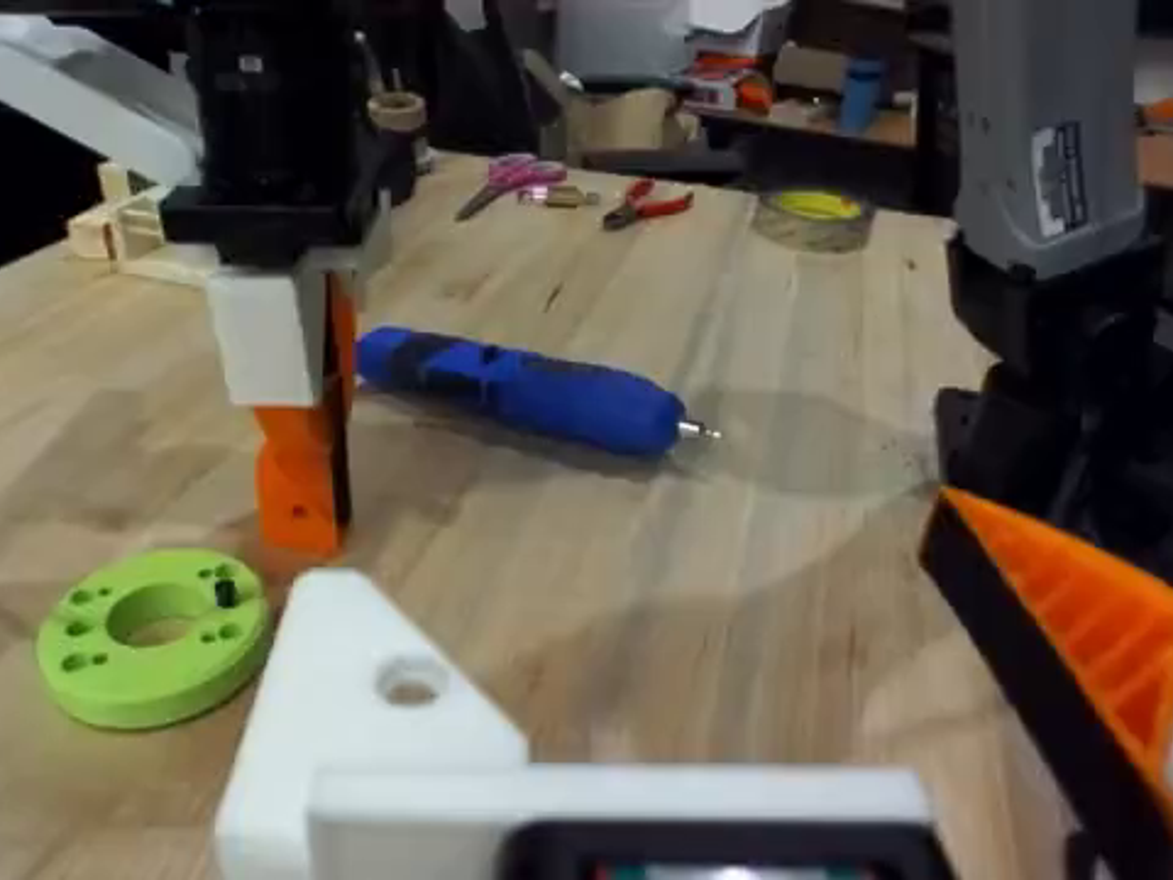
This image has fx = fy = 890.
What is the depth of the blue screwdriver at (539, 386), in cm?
51.2
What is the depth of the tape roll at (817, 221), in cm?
77.7
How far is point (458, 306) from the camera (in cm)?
66.9
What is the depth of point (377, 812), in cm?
10.9
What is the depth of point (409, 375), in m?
0.533
